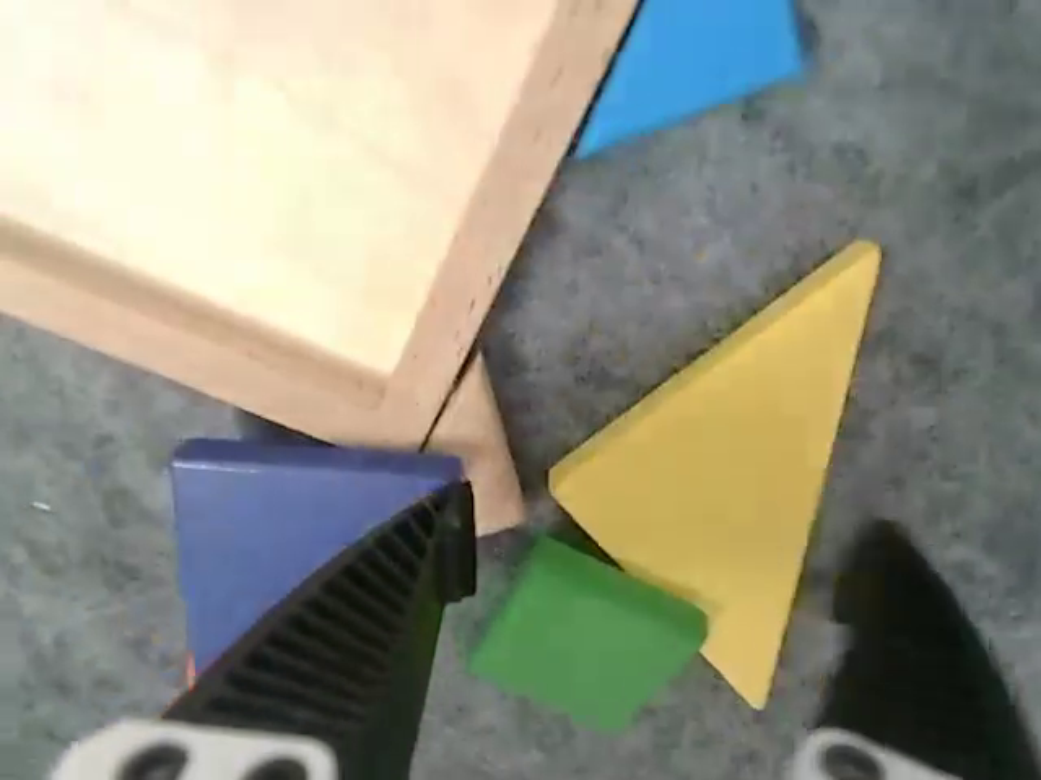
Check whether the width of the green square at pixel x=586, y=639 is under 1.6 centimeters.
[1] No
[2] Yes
1
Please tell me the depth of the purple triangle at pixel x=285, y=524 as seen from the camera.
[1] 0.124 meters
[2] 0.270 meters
1
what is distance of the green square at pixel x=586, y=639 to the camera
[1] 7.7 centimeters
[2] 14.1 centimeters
2
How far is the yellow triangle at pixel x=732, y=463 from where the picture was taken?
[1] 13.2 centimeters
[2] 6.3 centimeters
1
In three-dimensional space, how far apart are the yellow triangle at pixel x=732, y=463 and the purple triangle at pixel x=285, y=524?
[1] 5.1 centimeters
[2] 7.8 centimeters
2
